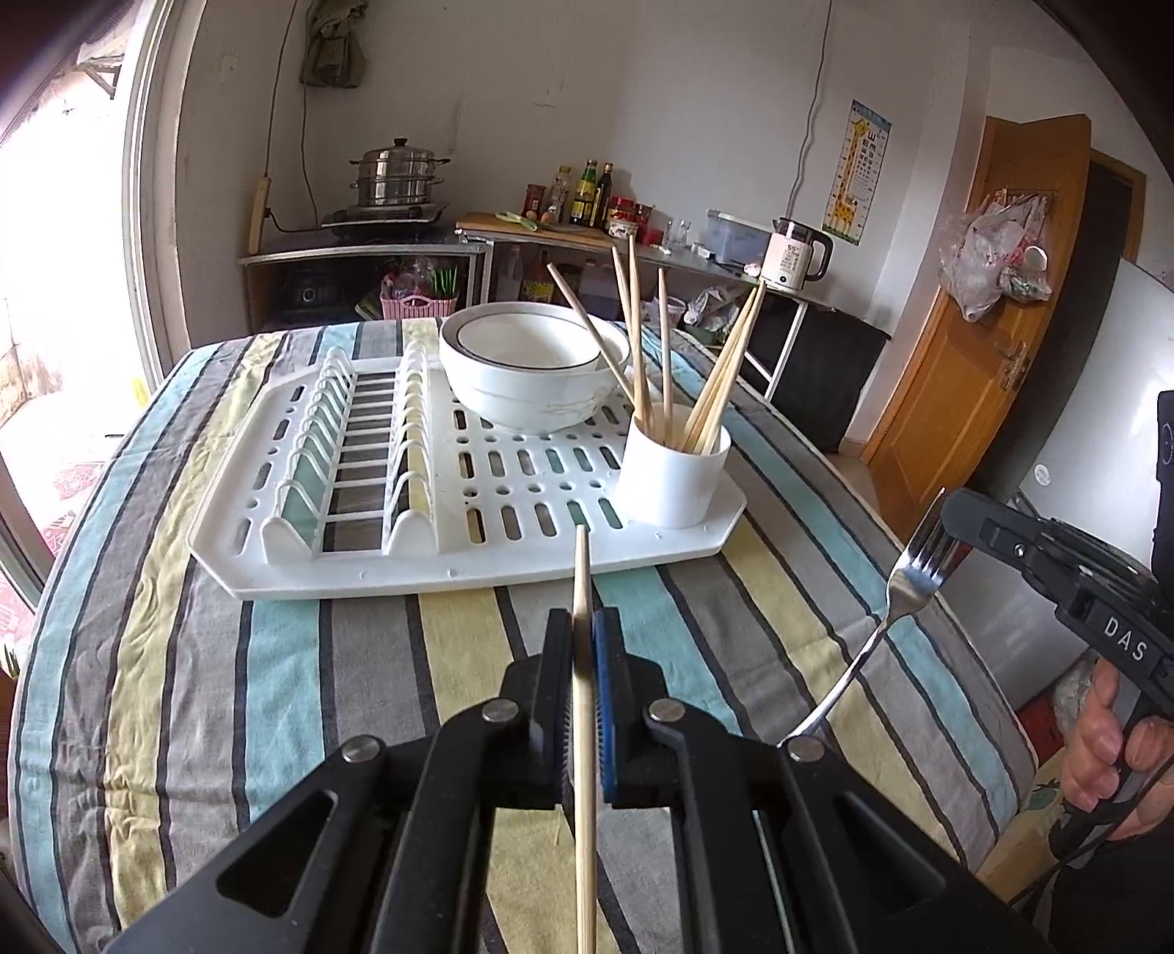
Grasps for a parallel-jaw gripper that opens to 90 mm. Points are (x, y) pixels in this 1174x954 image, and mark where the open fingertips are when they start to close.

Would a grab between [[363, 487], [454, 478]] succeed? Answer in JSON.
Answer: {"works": false, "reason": "slips"}

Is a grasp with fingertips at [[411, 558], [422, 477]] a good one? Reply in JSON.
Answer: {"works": true}

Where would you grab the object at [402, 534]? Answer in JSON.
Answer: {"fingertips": [[373, 514], [448, 512]]}

